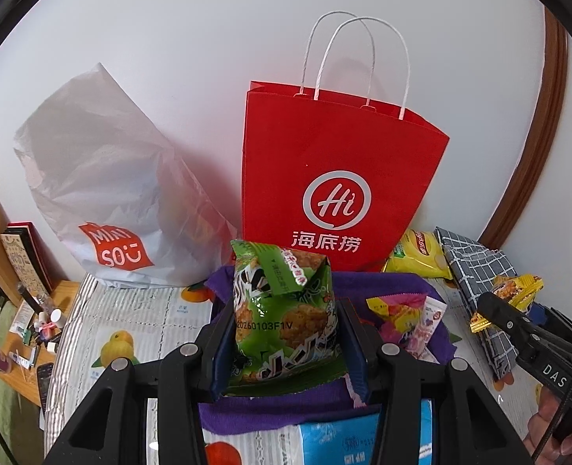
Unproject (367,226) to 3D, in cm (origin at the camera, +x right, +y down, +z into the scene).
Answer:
(10.8, -0.8, 31.0)

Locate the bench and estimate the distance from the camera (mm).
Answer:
[143,323], 283 mm

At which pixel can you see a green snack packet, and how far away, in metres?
(281, 315), 0.084 metres

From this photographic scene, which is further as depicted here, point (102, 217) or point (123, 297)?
point (123, 297)

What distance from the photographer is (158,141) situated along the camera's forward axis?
8.77 inches

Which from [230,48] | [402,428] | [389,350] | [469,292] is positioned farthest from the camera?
[469,292]

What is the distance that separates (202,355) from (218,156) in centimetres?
33.7

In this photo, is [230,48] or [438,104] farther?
[438,104]

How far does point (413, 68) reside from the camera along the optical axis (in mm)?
285

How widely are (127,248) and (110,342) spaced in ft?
0.466

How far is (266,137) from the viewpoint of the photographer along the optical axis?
0.751ft

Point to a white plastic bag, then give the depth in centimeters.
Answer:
(108, 189), 18.5 centimeters

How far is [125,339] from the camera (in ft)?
0.841

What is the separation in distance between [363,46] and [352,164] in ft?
0.675

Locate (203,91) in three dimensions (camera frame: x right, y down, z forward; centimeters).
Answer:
(-11.9, -20.3, 29.0)

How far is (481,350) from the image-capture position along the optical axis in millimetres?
289

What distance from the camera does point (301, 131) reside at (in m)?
0.226

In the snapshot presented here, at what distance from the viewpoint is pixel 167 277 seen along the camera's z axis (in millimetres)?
303

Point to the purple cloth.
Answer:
(391, 283)

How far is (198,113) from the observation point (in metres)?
0.310

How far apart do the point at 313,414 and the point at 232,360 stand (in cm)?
18.8
